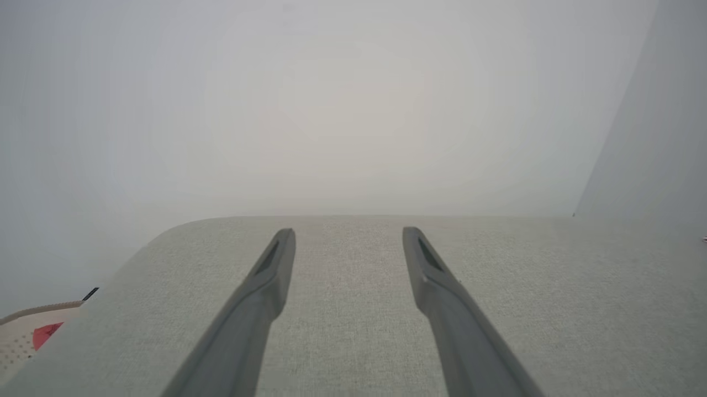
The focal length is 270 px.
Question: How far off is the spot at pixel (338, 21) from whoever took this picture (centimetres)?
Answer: 49.0

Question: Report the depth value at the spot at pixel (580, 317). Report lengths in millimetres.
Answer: 259

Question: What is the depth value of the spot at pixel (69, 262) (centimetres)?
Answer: 69.5

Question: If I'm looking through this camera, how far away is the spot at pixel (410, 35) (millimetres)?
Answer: 510

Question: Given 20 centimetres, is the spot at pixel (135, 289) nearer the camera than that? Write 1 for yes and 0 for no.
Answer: 0

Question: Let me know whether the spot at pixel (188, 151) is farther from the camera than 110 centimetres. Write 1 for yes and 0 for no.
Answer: 0

